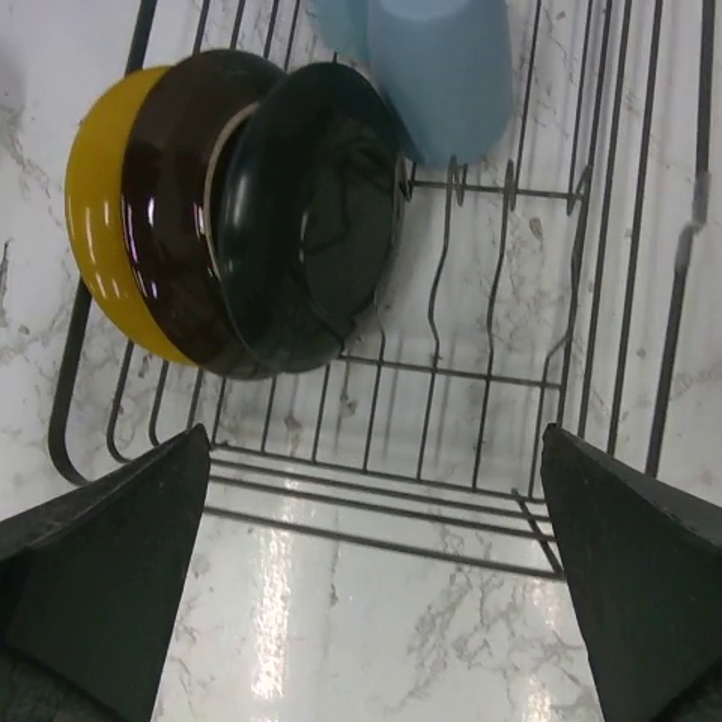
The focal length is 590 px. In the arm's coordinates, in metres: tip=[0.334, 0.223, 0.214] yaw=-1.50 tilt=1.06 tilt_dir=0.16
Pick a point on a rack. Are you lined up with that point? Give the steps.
Rack: at (435, 485)
Where the gripper would land if lowered straight down: (426, 460)
Error right in the image ≈ 0.005 m
Error up in the image ≈ -0.013 m
Image right, in the arm's axes = (cos(yaw), sin(yaw)) = (cos(-1.50), sin(-1.50)) = (0.071, -0.997)
Image up, in the arm's axes = (-sin(yaw), cos(yaw)) = (0.997, 0.071)
Move = error right × image right + error up × image up = 0.005 × (0.071, -0.997) + (-0.013) × (0.997, 0.071) = (-0.013, -0.006) m
Target = tip + move = (0.334, 0.223) + (-0.013, -0.006) = (0.321, 0.217) m
Distance to move = √((-0.013)² + (-0.006)²) = 0.014 m
Lined up (within 0.02 m)? 0.014 < 0.02, so yes
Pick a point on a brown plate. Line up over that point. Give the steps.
Brown plate: at (184, 116)
Where the gripper would land if lowered straight down: (426, 460)
Error right in the image ≈ -0.087 m
Error up in the image ≈ 0.135 m
Image right, in the arm's axes = (cos(yaw), sin(yaw)) = (cos(-1.50), sin(-1.50)) = (0.071, -0.997)
Image up, in the arm's axes = (-sin(yaw), cos(yaw)) = (0.997, 0.071)
Move = error right × image right + error up × image up = -0.087 × (0.071, -0.997) + 0.135 × (0.997, 0.071) = (0.128, 0.096) m
Target = tip + move = (0.334, 0.223) + (0.128, 0.096) = (0.462, 0.319) m
Distance to move = √(0.128² + 0.096²) = 0.160 m
Lined up already (within 0.02 m)? 0.160 ≥ 0.02, so no
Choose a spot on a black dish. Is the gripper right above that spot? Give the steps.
Black dish: at (312, 209)
Where the gripper would land if lowered straight down: (426, 460)
Error right in the image ≈ -0.041 m
Error up in the image ≈ 0.108 m
Image right, in the arm's axes = (cos(yaw), sin(yaw)) = (cos(-1.50), sin(-1.50)) = (0.071, -0.997)
Image up, in the arm's axes = (-sin(yaw), cos(yaw)) = (0.997, 0.071)
Move = error right × image right + error up × image up = -0.041 × (0.071, -0.997) + 0.108 × (0.997, 0.071) = (0.105, 0.049) m
Target = tip + move = (0.334, 0.223) + (0.105, 0.049) = (0.439, 0.272) m
Distance to move = √(0.105² + 0.049²) = 0.116 m
Lined up (within 0.02 m)? 0.116 ≥ 0.02, so no
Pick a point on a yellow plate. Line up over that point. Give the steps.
Yellow plate: at (94, 172)
Where the gripper would land if lowered straight down: (426, 460)
Error right in the image ≈ -0.127 m
Error up in the image ≈ 0.117 m
Image right, in the arm's axes = (cos(yaw), sin(yaw)) = (cos(-1.50), sin(-1.50)) = (0.071, -0.997)
Image up, in the arm's axes = (-sin(yaw), cos(yaw)) = (0.997, 0.071)
Move = error right × image right + error up × image up = -0.127 × (0.071, -0.997) + 0.117 × (0.997, 0.071) = (0.108, 0.135) m
Target = tip + move = (0.334, 0.223) + (0.108, 0.135) = (0.442, 0.358) m
Distance to move = √(0.108² + 0.135²) = 0.173 m
Lined up already (within 0.02 m)? 0.173 ≥ 0.02, so no
